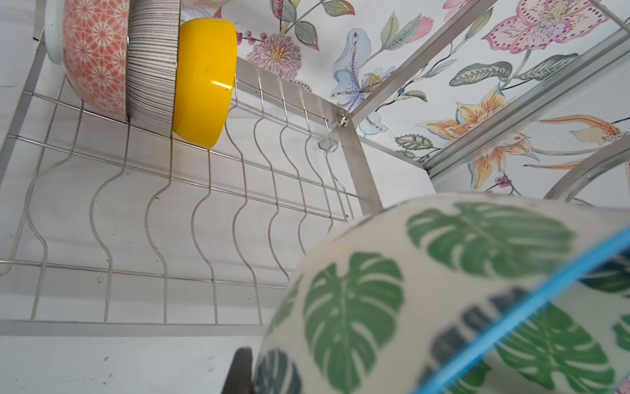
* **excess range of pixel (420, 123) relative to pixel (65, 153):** 45.7 cm
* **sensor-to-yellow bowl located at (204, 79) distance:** 23.8 cm
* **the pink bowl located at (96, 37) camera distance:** 18.8 cm
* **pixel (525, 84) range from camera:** 66.7 cm
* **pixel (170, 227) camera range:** 27.9 cm
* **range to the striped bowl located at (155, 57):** 21.2 cm
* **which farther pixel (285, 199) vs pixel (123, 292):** Pixel (285, 199)
